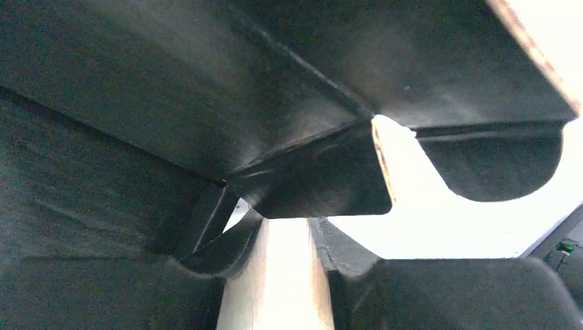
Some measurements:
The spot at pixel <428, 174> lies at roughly 0.201 m from the camera.
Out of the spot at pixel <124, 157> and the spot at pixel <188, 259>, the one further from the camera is the spot at pixel <124, 157>.
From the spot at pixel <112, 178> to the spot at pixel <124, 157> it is 0.010 m.
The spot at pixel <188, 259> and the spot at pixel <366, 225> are 0.130 m apart.
